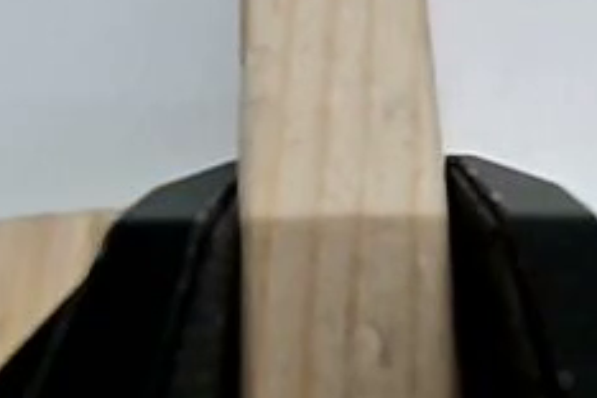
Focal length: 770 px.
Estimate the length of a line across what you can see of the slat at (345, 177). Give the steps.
True size: about 2.1 cm
Edges: (241, 177), (442, 177)
Size in pixels = 442 - 241 = 201 px
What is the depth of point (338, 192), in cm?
7.9
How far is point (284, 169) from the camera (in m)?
0.080
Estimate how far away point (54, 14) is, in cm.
12.5
